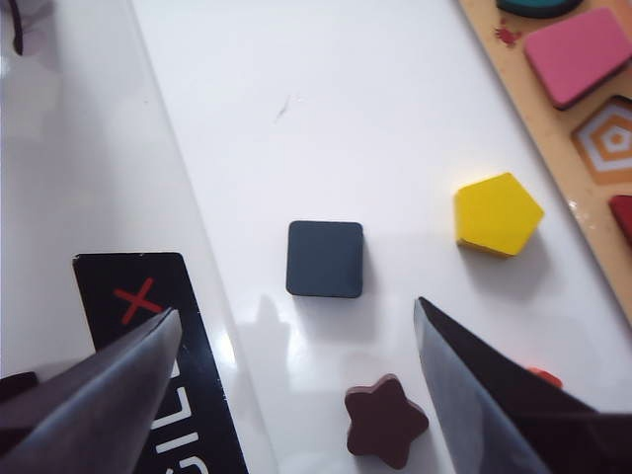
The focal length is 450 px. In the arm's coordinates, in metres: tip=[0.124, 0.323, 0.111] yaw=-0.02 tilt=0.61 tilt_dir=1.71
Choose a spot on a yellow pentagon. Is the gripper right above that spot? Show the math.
Yellow pentagon: at (499, 214)
Spot straight below the gripper: (311, 315)
Error right in the image ≈ 0.077 m
Error up in the image ≈ 0.047 m
Image right, in the arm's axes = (cos(yaw), sin(yaw)) = (cos(-0.02), sin(-0.02)) = (1.000, -0.020)
Image up, in the arm's axes = (-sin(yaw), cos(yaw)) = (0.020, 1.000)
Move = error right × image right + error up × image up = 0.077 × (1.000, -0.020) + 0.047 × (0.020, 1.000) = (0.078, 0.045) m
Target = tip + move = (0.124, 0.323) + (0.078, 0.045) = (0.202, 0.368) m
Length of the move = √(0.078² + 0.045²) = 0.090 m
Lined up (within 0.02 m)? 0.090 ≥ 0.02, so no
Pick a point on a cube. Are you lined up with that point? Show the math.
Cube: at (323, 249)
Spot straight below the gripper: (311, 315)
Error right in the image ≈ 0.004 m
Error up in the image ≈ 0.028 m
Image right, in the arm's axes = (cos(yaw), sin(yaw)) = (cos(-0.02), sin(-0.02)) = (1.000, -0.020)
Image up, in the arm's axes = (-sin(yaw), cos(yaw)) = (0.020, 1.000)
Move = error right × image right + error up × image up = 0.004 × (1.000, -0.020) + 0.028 × (0.020, 1.000) = (0.005, 0.028) m
Target = tip + move = (0.124, 0.323) + (0.005, 0.028) = (0.129, 0.351) m
Length of the move = √(0.005² + 0.028²) = 0.028 m
Lined up (within 0.02 m)? 0.028 ≥ 0.02, so no
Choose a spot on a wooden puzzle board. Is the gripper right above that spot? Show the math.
Wooden puzzle board: at (551, 125)
Spot straight below the gripper: (311, 315)
Error right in the image ≈ 0.098 m
Error up in the image ≈ 0.086 m
Image right, in the arm's axes = (cos(yaw), sin(yaw)) = (cos(-0.02), sin(-0.02)) = (1.000, -0.020)
Image up, in the arm's axes = (-sin(yaw), cos(yaw)) = (0.020, 1.000)
Move = error right × image right + error up × image up = 0.098 × (1.000, -0.020) + 0.086 × (0.020, 1.000) = (0.100, 0.084) m
Target = tip + move = (0.124, 0.323) + (0.100, 0.084) = (0.224, 0.407) m
Length of the move = √(0.100² + 0.084²) = 0.131 m
Lined up (within 0.02 m)? 0.131 ≥ 0.02, so no
